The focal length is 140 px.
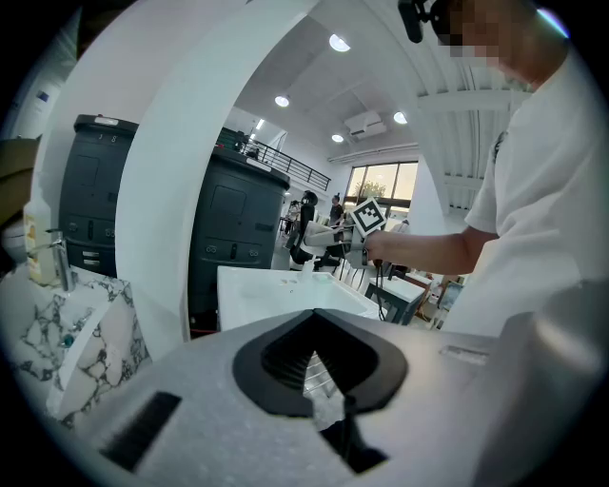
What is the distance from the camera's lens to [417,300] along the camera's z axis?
46.87 inches

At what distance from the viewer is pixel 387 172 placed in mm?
5137

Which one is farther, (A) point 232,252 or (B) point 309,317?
(A) point 232,252

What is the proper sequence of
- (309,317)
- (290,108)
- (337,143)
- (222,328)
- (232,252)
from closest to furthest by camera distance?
(309,317), (222,328), (232,252), (290,108), (337,143)

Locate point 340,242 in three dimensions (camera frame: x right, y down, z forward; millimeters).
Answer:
(73, 1, 311)

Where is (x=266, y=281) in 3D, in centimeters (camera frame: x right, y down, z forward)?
(-19.2, 18.9, 65.7)

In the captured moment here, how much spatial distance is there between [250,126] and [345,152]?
13.863ft

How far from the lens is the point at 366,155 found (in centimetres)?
525.7

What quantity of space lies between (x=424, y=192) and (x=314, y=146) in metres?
4.914

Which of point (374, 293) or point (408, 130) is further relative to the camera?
point (408, 130)

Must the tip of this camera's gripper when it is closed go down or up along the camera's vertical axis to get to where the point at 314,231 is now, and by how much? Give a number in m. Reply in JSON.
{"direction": "up", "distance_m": 0.076}

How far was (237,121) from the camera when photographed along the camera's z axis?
3.926 m

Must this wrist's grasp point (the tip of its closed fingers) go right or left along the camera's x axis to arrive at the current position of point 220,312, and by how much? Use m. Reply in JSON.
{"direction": "left", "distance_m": 0.259}

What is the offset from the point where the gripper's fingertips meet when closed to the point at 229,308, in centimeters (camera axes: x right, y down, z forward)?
(-24.1, 15.0, 26.9)

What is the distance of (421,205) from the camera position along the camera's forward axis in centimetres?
384.6

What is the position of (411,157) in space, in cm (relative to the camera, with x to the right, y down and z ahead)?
(380.1, -307.6, 410.5)

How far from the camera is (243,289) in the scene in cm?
50.9

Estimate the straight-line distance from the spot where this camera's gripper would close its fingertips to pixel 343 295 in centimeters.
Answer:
72.5

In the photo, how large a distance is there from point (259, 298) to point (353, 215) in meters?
0.445

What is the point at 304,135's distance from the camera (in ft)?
16.962

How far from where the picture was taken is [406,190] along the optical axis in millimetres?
4493

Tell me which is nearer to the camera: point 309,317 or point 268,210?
point 309,317

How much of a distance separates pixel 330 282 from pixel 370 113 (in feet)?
18.355

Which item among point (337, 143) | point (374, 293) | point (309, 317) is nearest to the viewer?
point (309, 317)

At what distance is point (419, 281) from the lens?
6.690 ft

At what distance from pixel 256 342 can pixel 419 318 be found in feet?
11.482

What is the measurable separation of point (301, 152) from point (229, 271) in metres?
6.420
